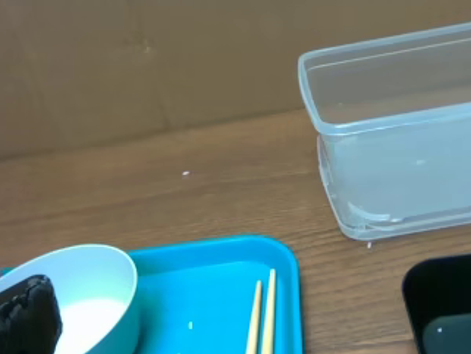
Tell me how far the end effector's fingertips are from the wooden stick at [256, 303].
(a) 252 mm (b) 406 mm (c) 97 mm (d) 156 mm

a

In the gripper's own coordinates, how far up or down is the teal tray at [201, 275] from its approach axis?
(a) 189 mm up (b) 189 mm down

b

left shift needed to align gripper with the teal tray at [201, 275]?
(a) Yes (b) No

a

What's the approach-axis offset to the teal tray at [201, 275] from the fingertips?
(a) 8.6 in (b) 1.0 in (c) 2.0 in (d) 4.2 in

a

